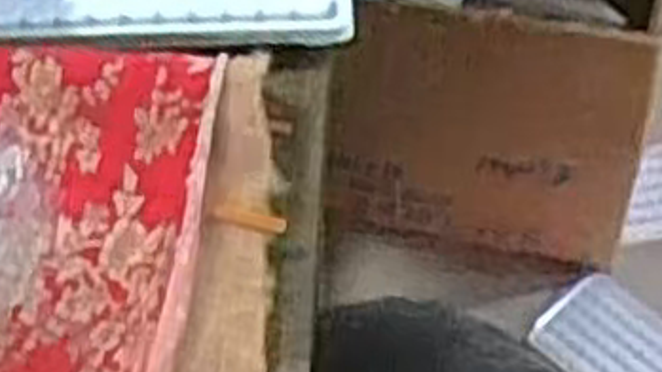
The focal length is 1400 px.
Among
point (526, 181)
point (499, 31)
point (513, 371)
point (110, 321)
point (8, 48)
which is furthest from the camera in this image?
point (526, 181)

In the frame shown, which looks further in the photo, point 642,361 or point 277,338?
point 642,361

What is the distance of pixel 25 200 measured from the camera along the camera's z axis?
1.368 feet

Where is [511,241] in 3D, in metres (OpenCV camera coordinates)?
(0.153, 0.048, 1.218)

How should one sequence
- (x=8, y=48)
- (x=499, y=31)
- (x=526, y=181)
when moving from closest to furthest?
(x=8, y=48) < (x=499, y=31) < (x=526, y=181)

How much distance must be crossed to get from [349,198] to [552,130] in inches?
7.23

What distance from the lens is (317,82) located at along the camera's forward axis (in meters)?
0.459

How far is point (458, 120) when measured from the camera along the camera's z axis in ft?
3.536

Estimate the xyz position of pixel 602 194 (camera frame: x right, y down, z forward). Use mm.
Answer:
(219, 7, 1160)

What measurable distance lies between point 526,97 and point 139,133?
0.652 m

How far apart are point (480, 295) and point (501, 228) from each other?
0.091m

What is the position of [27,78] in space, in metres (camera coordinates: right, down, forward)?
(-0.095, -0.033, 0.431)

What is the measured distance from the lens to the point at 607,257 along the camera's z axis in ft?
4.046

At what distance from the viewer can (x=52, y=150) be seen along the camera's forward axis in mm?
425

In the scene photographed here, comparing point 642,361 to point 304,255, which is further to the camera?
point 642,361

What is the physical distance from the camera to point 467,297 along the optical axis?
1267 millimetres

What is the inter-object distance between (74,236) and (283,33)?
102 mm

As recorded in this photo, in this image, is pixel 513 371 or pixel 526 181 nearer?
pixel 513 371

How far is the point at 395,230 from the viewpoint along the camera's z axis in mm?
1202

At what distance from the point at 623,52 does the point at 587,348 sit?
30.2 cm

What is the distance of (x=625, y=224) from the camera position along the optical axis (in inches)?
47.88

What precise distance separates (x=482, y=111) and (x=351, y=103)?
98mm

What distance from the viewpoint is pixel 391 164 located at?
1.130 meters
